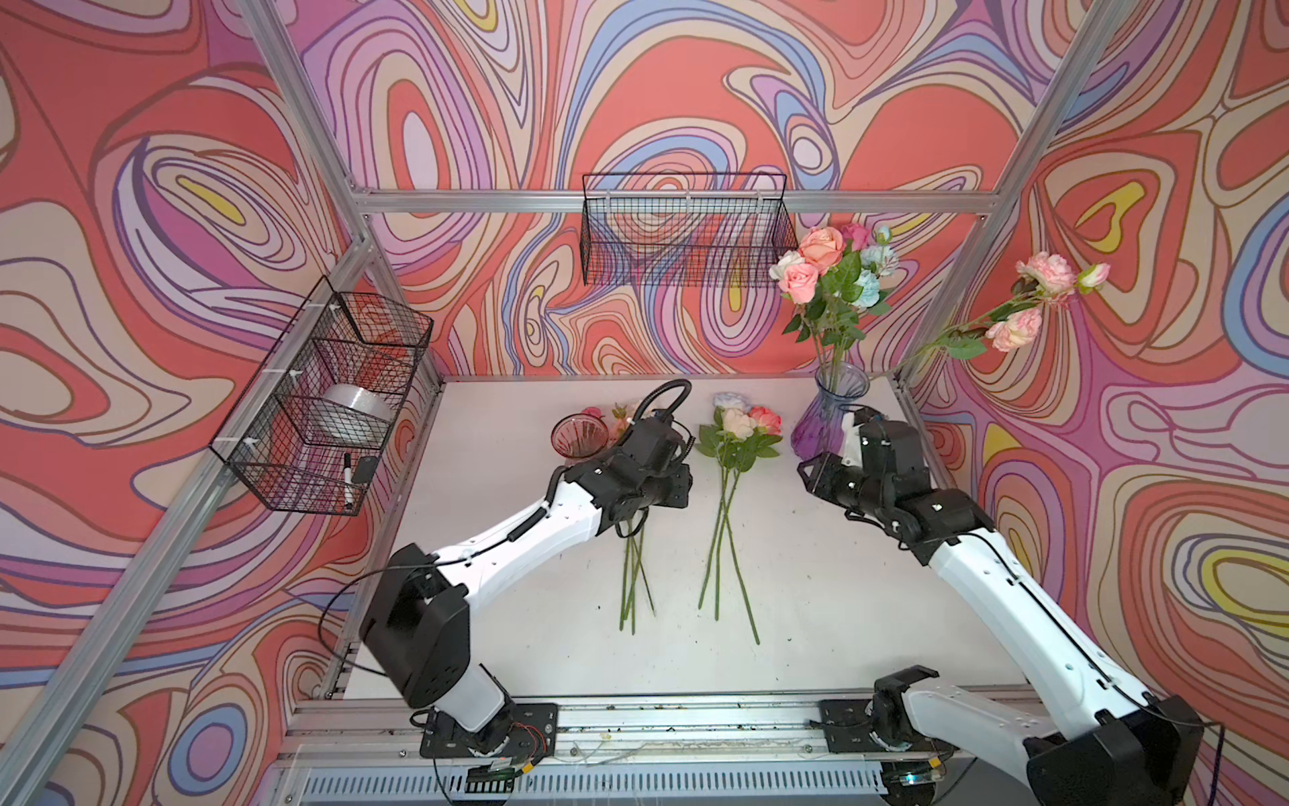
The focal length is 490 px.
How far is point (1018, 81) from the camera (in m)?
0.804
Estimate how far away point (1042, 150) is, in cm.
84.4
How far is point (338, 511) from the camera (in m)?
0.700
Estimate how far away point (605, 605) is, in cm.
87.4
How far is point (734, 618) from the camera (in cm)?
86.5
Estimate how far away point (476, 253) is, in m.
1.019
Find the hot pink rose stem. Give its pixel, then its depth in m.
(858, 236), 0.881 m
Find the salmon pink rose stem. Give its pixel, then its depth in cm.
(822, 247), 77.9 cm
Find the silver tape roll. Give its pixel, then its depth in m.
(347, 401), 0.749 m
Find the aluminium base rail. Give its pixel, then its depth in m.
(760, 749), 0.738 m
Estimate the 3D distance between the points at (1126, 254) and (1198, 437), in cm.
27.1
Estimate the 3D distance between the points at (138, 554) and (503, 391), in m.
0.786
